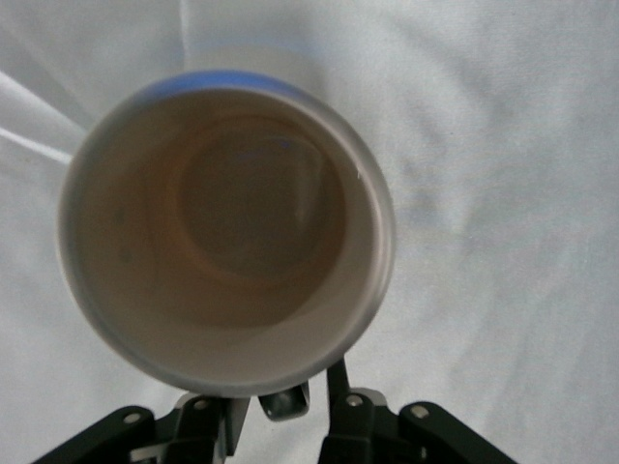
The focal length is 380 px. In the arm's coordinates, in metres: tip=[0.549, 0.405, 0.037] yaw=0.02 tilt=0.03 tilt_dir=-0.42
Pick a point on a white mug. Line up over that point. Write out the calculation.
White mug: pixel (226, 222)
Spot straight below the gripper: (287, 369)
Error right in the image ≈ -0.027 m
Error up in the image ≈ 0.064 m
Image right, in the arm's axes = (cos(yaw), sin(yaw)) = (cos(0.02), sin(0.02)) = (1.000, 0.020)
Image up, in the arm's axes = (-sin(yaw), cos(yaw)) = (-0.020, 1.000)
Move = error right × image right + error up × image up = -0.027 × (1.000, 0.020) + 0.064 × (-0.020, 1.000) = (-0.028, 0.063) m
Goal = tip + move = (0.549, 0.405) + (-0.028, 0.063) = (0.521, 0.468) m
Length of the move = √((-0.028)² + 0.063²) = 0.069 m
Lined up before moving (within 0.02 m)? 0.069 ≥ 0.02, so no
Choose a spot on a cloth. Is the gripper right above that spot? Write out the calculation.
Cloth: pixel (482, 101)
Spot straight below the gripper: (287, 369)
Error right in the image ≈ 0.092 m
Error up in the image ≈ 0.118 m
Image right, in the arm's axes = (cos(yaw), sin(yaw)) = (cos(0.02), sin(0.02)) = (1.000, 0.020)
Image up, in the arm's axes = (-sin(yaw), cos(yaw)) = (-0.020, 1.000)
Move = error right × image right + error up × image up = 0.092 × (1.000, 0.020) + 0.118 × (-0.020, 1.000) = (0.090, 0.120) m
Goal = tip + move = (0.549, 0.405) + (0.090, 0.120) = (0.639, 0.525) m
Length of the move = √(0.090² + 0.120²) = 0.150 m
Lined up (within 0.02 m)? 0.150 ≥ 0.02, so no
